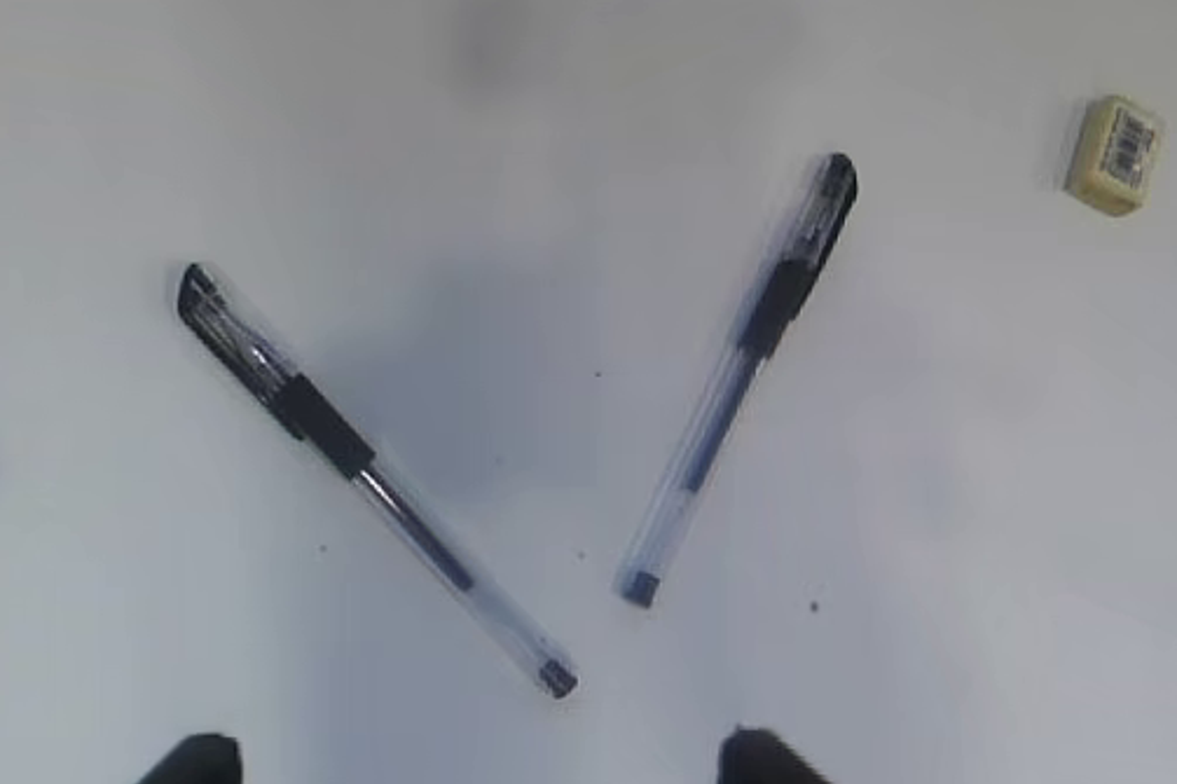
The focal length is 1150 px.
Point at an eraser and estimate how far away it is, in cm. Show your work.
Pixel: (1114, 150)
Edge pixels: (1099, 210), (1130, 102)
Size in the image = √((1130 - 1099)² + (210 - 102)²) = 112 px
Physical size ≈ 3.4 cm
Depth = focal length × physical size / size in the image = 1150 × 3.4 / 112 = 34.9 cm
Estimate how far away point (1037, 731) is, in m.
0.355
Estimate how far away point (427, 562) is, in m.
0.313
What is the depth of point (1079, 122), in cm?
37.6
